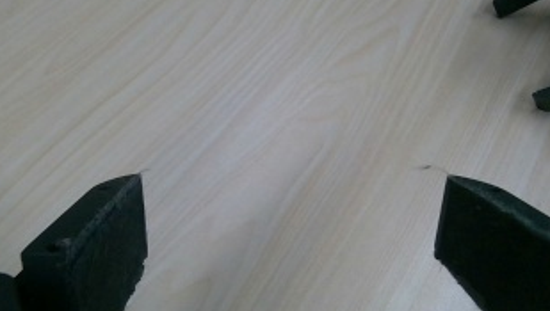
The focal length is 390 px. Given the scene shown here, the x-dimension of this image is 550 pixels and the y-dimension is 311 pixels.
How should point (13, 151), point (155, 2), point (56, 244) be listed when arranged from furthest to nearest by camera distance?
point (155, 2)
point (13, 151)
point (56, 244)

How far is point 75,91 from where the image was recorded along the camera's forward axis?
0.264m

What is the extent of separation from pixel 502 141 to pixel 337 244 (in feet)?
0.466

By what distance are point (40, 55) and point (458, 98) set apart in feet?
1.004

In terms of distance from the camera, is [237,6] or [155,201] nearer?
[155,201]

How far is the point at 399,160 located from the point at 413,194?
25mm

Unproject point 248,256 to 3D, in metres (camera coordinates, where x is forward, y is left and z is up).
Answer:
(0.220, 0.016, -0.059)

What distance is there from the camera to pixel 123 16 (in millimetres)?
300

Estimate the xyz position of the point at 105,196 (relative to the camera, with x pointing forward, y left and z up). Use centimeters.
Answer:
(8.0, 3.6, -0.9)

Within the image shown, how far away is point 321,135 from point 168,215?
0.112m

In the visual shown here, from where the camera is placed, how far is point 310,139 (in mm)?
260

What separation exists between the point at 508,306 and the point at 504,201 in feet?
0.067

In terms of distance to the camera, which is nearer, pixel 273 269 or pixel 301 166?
pixel 273 269

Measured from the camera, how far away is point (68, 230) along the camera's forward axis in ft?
0.219

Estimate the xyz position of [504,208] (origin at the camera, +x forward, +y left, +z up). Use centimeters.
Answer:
(7.7, -4.5, -1.1)

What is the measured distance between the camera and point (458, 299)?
219mm

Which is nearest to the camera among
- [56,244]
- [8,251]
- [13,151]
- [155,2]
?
[56,244]

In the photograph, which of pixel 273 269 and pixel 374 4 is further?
pixel 374 4

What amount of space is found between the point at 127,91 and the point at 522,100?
0.285m

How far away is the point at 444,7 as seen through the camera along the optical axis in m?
0.332

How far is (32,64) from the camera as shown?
27.2 centimetres

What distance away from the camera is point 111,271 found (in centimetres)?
7.5

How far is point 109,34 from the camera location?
0.290 meters
